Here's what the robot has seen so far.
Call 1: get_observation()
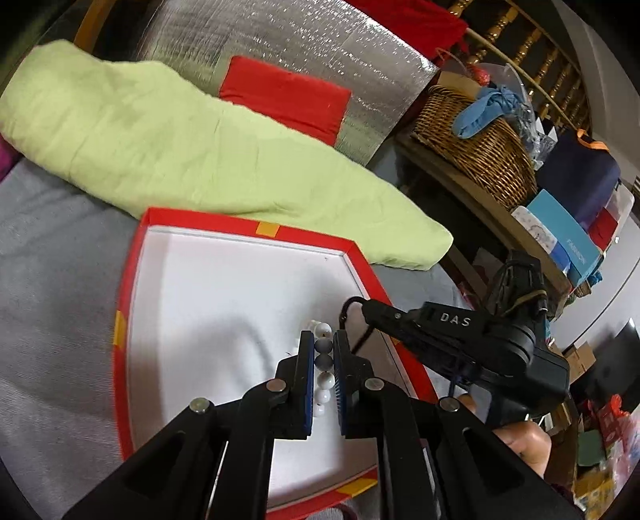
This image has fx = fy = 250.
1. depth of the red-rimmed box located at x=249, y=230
roughly 265 millimeters
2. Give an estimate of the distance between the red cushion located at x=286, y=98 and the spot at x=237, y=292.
roughly 668 millimeters
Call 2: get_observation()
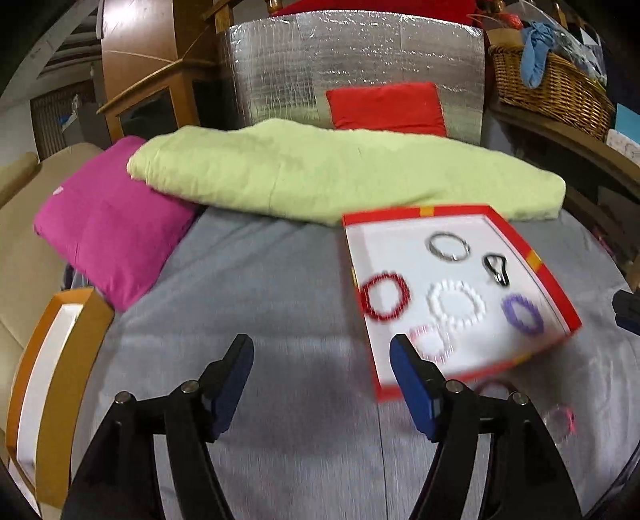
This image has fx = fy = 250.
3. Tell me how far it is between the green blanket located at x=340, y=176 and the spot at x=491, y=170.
roughly 318 millimeters
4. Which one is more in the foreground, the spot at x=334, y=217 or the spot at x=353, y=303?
the spot at x=353, y=303
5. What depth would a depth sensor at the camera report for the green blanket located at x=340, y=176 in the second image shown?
roughly 369 millimeters
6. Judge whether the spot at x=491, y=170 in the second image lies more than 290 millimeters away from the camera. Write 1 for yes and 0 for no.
1
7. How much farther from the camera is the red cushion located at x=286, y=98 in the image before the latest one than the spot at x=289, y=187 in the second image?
247 millimeters
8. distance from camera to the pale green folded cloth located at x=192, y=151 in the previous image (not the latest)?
roughly 224 millimeters
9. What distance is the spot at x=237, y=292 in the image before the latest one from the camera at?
roughly 218 millimeters
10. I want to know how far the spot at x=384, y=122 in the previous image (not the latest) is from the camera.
roughly 768 millimeters
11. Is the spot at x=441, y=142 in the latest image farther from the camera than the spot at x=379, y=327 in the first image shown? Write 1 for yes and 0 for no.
1
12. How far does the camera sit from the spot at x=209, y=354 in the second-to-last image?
roughly 165 millimeters
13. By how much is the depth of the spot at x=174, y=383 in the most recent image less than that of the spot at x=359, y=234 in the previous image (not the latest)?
151 millimeters
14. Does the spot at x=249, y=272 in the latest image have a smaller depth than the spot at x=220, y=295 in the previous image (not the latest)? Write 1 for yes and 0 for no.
0
